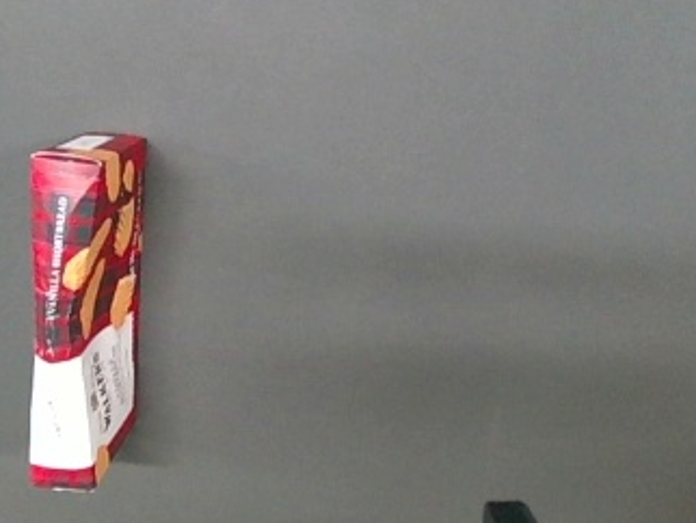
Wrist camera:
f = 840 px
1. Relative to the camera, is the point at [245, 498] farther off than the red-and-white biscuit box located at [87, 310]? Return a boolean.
True
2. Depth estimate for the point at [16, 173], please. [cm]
52.8
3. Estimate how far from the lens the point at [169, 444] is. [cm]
58.2
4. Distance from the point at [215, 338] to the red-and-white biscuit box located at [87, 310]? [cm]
10.5
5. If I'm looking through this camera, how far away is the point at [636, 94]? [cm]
53.1
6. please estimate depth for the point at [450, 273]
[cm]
55.9
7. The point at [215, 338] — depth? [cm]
56.1
